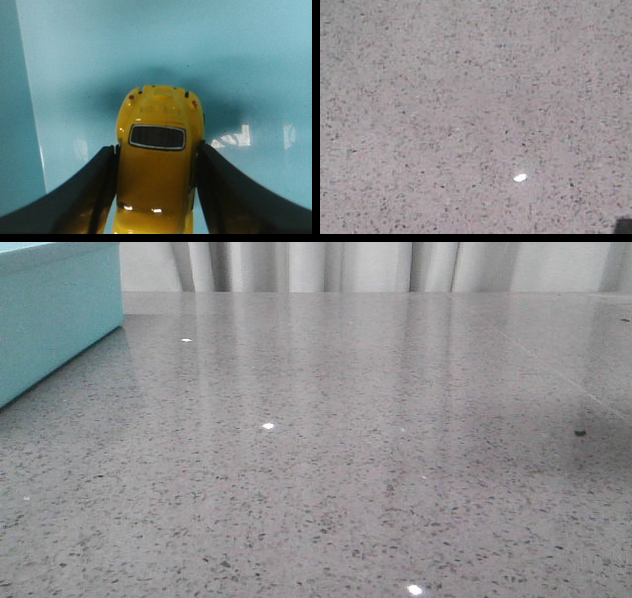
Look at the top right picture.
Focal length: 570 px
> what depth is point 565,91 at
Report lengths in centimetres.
42 cm
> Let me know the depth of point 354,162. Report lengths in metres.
0.42 m
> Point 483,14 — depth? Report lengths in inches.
19 in
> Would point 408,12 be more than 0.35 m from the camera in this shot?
Yes
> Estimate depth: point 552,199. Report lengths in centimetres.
38 cm
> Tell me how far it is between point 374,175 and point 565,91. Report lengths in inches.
6 in
